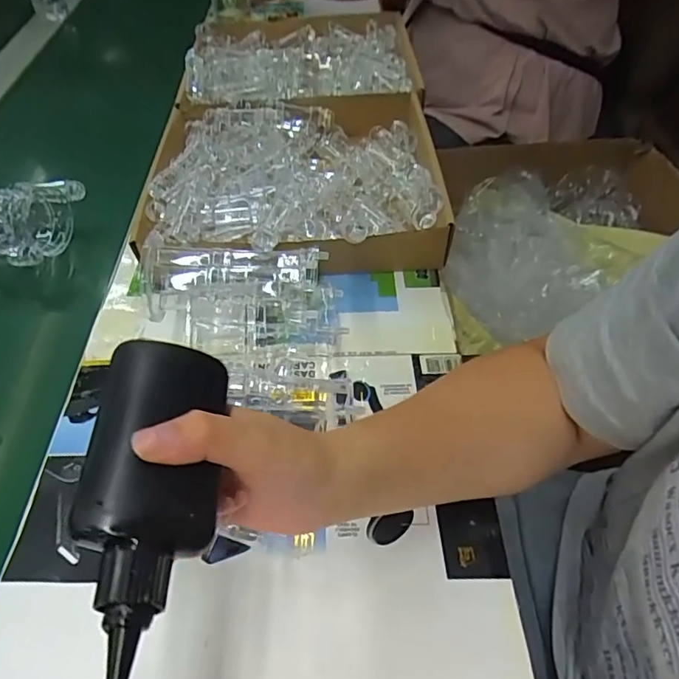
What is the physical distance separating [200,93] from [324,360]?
0.45 meters

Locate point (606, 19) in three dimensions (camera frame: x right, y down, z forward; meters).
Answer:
(0.397, -0.480, 0.813)

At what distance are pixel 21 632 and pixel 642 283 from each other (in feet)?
1.45

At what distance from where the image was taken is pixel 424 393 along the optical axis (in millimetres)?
366

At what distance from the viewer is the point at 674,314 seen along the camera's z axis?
293 millimetres

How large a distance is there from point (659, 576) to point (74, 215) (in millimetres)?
632

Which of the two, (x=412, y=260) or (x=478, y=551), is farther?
(x=412, y=260)

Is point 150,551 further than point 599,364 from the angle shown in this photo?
No

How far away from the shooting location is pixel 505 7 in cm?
84.1

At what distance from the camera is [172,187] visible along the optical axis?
544 mm

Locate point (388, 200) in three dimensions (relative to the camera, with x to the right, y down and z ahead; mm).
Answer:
(51, -148, 567)

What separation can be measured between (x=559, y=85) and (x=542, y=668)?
796 millimetres

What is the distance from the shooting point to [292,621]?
0.33m

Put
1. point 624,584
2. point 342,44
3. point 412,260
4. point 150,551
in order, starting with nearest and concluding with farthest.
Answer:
point 150,551, point 624,584, point 412,260, point 342,44

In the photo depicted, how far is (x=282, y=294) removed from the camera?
1.457ft

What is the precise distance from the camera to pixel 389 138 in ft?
2.14

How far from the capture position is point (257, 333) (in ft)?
1.49

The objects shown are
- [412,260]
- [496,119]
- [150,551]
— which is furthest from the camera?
[496,119]

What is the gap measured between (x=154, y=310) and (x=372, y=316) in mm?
196

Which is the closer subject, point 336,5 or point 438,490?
point 438,490

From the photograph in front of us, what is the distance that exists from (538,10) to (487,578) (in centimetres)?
81.3

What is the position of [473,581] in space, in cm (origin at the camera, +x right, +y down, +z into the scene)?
(8.4, 15.3, 35.1)

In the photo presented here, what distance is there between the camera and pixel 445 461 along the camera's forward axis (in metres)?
0.34
